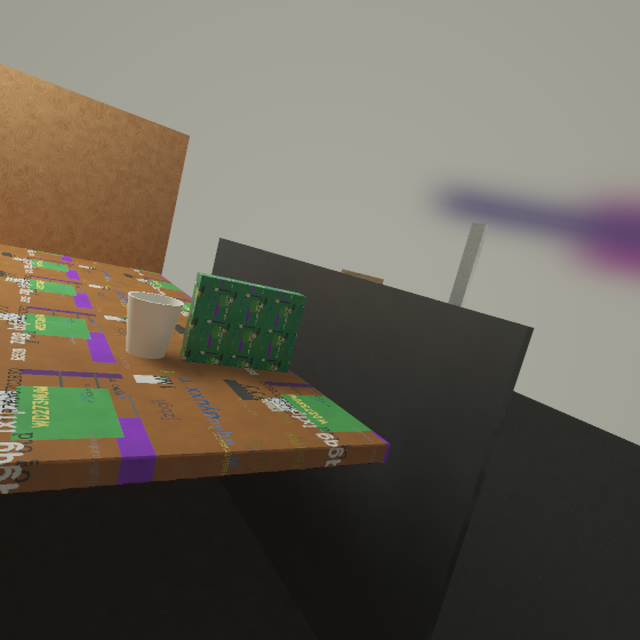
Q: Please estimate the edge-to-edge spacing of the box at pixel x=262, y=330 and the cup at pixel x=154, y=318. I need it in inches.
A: 0.6 inches
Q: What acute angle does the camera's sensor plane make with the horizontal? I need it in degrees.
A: 82 degrees
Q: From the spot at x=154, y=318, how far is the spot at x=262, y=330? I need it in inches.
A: 7.7 inches
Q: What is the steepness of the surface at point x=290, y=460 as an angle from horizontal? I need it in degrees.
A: 90 degrees
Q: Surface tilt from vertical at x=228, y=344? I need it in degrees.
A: 0 degrees
